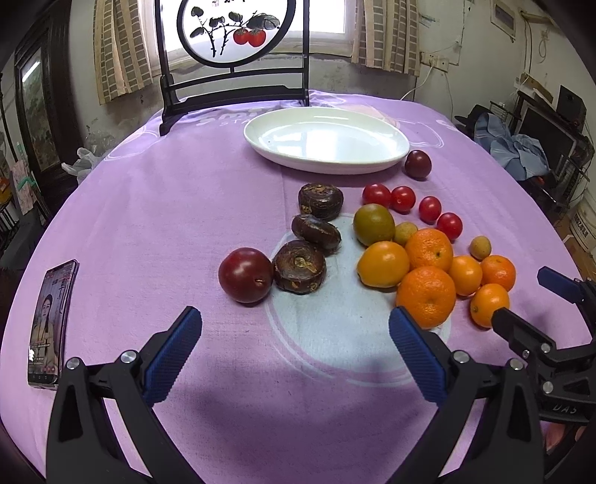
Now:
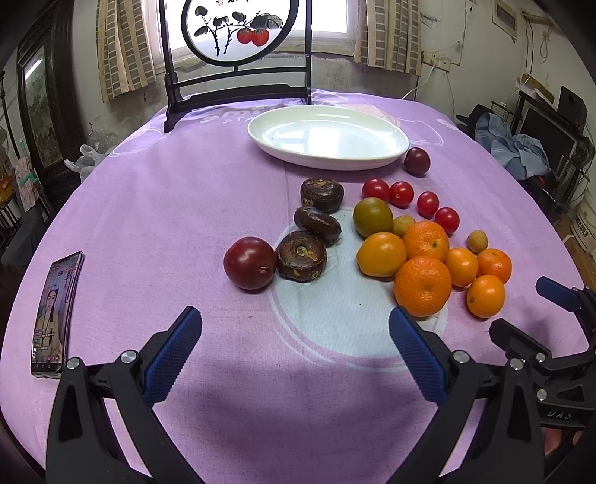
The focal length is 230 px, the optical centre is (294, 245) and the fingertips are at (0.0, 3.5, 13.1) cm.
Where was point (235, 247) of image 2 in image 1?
[229, 259]
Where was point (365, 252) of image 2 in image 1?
[366, 262]
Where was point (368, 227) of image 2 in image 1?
[369, 235]
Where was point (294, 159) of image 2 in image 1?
[291, 163]
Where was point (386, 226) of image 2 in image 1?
[388, 234]
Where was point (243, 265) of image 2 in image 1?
[238, 278]
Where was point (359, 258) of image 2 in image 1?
[360, 268]
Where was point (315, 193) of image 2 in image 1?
[314, 200]
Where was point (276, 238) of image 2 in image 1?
[273, 248]
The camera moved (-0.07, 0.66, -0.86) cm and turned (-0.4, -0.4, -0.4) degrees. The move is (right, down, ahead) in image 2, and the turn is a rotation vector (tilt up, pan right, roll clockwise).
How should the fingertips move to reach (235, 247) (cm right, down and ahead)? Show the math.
Match in image 1: (229, 259)
Lens distortion: small
Without the rotation = (229, 259) rotated by (0.4, 0.4, 0.4) degrees = (231, 257)
Disparity in y = 257 - 247 = 10 px
Pixels from centre = 257 - 245 = 12 px
Depth = (focal length * move down - pixels from centre * move ahead) / disparity = (230 * 0.66 - 12 * (-0.86)) / 10 = (151.8 - (-10.32)) / 10 = 162.12 / 10 = 16.2 cm
Right of the camera: about -4.3 cm
Down from the camera: about 0.2 cm
Offset = (right, down, depth) - fingertips = (-4.3, 0.2, 16.2) - (0.0, 3.5, 13.1) = (-4.3, -3.3, 3.1) cm
Would the fingertips close on that exact spot? no
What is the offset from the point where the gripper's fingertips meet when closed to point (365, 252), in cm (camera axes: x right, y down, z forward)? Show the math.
Match in image 1: (366, 262)
Lens distortion: small
Without the rotation = (366, 262) rotated by (0.4, 0.4, 0.4) degrees = (368, 261)
Disparity in y = 261 - 252 = 9 px, too small to triangulate
Estimated depth: about 17.2 cm
Right of the camera: about 5.5 cm
Down from the camera: about 0.6 cm
Offset = (right, down, depth) - fingertips = (5.5, 0.6, 17.2) - (0.0, 3.5, 13.1) = (5.5, -2.9, 4.1) cm
Would the fingertips close on that exact spot? no
